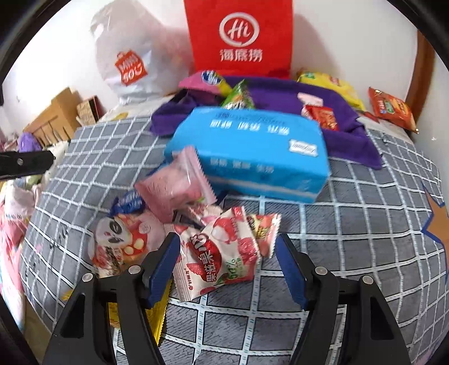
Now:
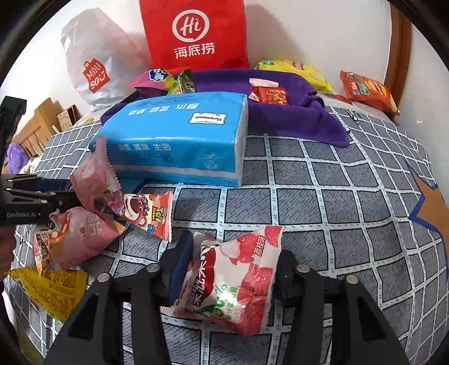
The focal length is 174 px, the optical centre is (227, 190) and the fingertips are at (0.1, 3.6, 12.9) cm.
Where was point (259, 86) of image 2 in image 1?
[311, 104]
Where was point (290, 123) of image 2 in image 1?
[342, 147]
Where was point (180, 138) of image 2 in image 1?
[284, 164]
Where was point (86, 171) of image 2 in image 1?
[172, 183]
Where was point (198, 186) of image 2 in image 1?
[279, 201]
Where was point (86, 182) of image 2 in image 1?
[174, 194]
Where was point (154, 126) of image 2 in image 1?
[252, 147]
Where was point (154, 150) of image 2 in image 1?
[255, 170]
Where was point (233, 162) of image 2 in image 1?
[320, 187]
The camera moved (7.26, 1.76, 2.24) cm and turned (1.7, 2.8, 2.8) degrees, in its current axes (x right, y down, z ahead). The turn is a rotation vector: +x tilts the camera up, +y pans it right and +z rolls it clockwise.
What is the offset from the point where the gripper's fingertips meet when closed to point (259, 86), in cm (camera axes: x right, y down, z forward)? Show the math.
Match in image 1: (311, 104)
Lens distortion: too large to triangulate
Estimated depth ≈ 24.7 cm
Right of the camera ≈ 5.2 cm
Down from the camera ≈ -17.4 cm
Offset = (right, down, depth) - fingertips = (5.2, -17.4, 24.7) - (0.1, 3.6, 12.9) = (5.1, -21.0, 11.8) cm
If I closed now, would that point be between the fingertips? no
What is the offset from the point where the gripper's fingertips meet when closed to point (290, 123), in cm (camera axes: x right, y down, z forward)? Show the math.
Match in image 1: (342, 147)
Lens distortion: too large to triangulate
Estimated depth ≈ 18.1 cm
Right of the camera ≈ 7.3 cm
Down from the camera ≈ -7.8 cm
Offset = (right, down, depth) - fingertips = (7.3, -7.8, 18.1) - (0.1, 3.6, 12.9) = (7.2, -11.4, 5.2) cm
If I closed now, would that point be between the fingertips? no
